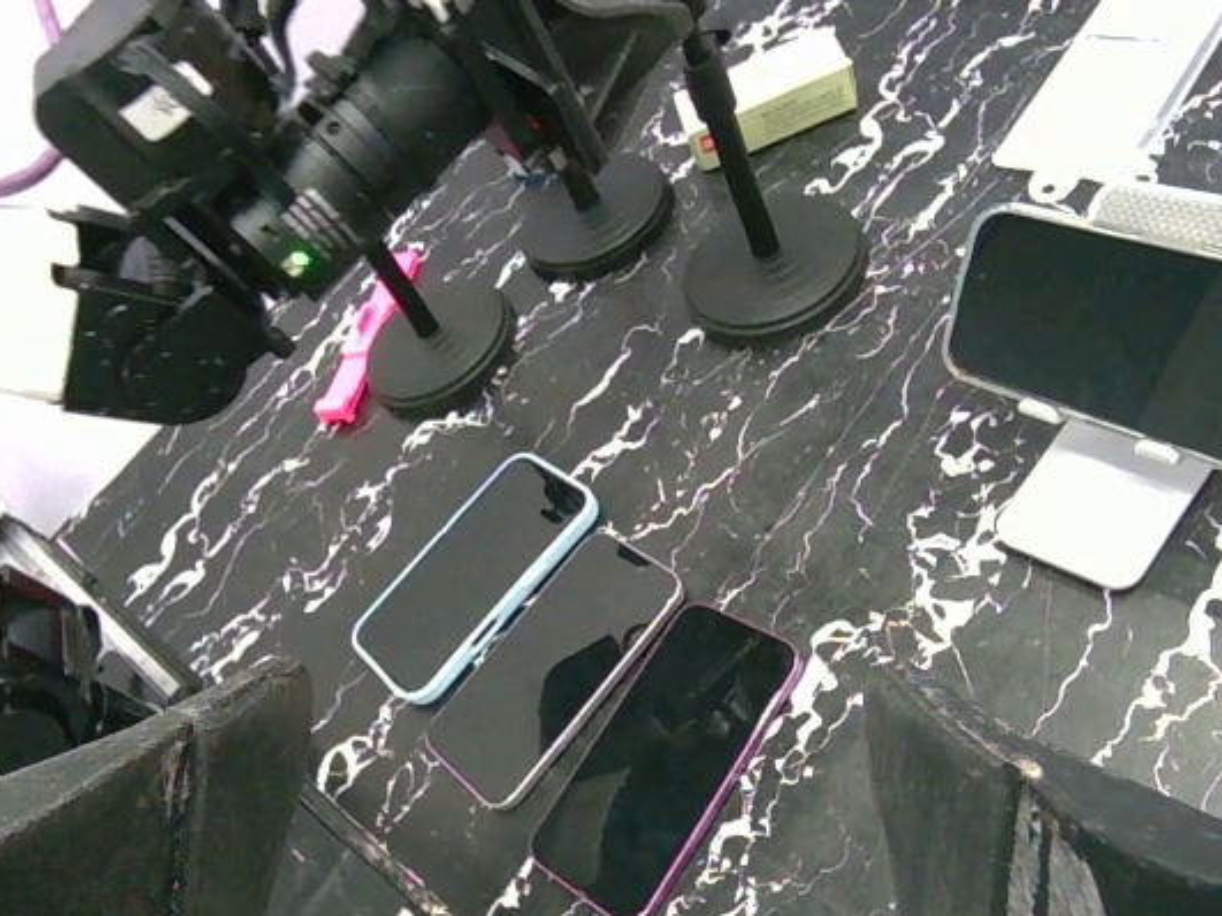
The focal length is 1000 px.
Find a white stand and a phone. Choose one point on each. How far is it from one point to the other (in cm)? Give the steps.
White stand: at (1096, 507), depth ≈ 44.2 cm
Phone: at (636, 806), depth ≈ 45.1 cm
Gap in the image plane ≈ 24.5 cm
Depth gap = 45.1 - 44.2 = 0.9 cm
Distance = sqrt(gap in the image plane^2 + depth gap^2) = sqrt(24.5^2 + 0.9^2) = 24.5 cm
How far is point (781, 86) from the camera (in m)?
0.643
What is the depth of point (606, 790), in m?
0.462
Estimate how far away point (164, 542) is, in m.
0.697
